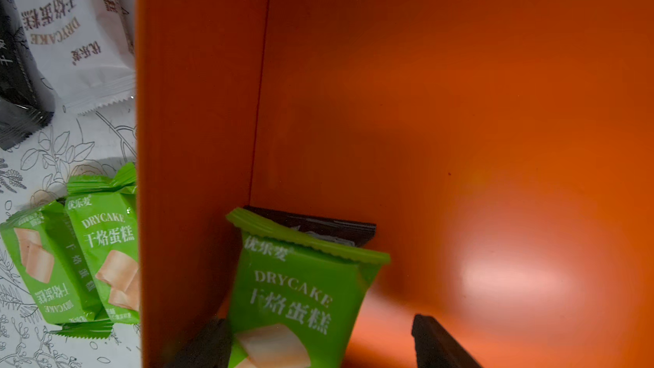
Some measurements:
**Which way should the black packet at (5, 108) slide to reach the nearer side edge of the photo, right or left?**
Left

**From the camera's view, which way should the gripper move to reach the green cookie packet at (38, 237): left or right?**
Left

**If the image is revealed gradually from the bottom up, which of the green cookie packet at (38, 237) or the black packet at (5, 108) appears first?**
The green cookie packet

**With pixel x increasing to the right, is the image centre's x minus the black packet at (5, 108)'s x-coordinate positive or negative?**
Positive

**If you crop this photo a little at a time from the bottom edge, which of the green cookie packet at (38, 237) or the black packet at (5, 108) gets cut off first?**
The green cookie packet

